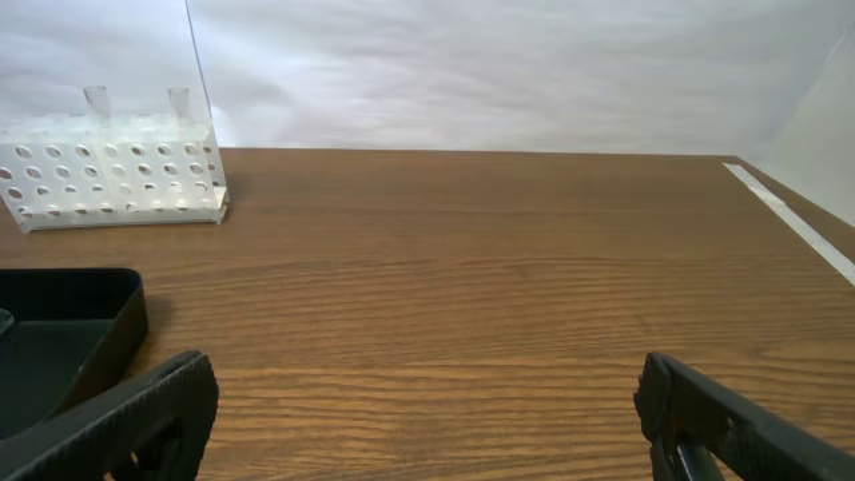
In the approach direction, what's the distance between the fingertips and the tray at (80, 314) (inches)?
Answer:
5.9 inches
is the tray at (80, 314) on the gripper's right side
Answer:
no
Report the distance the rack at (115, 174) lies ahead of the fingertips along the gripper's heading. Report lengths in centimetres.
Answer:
28.0 centimetres
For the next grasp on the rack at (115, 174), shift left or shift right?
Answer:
left
